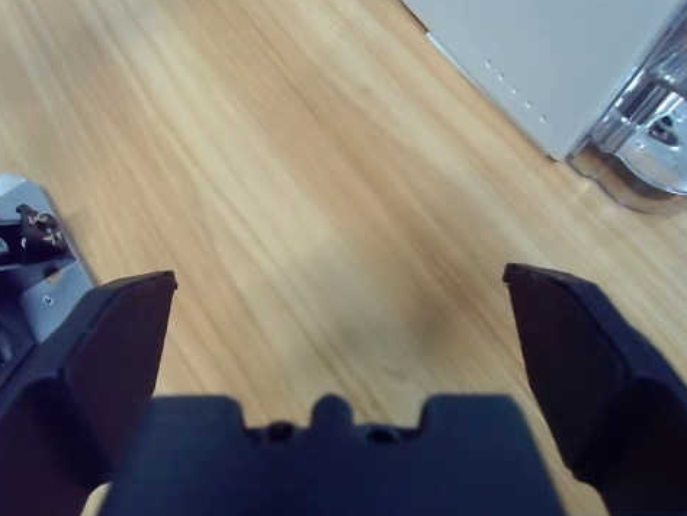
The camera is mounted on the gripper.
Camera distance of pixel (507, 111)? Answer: 27.7 centimeters
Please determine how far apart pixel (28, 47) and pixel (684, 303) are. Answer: 46.6 centimeters
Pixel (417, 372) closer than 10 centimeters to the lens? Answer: No
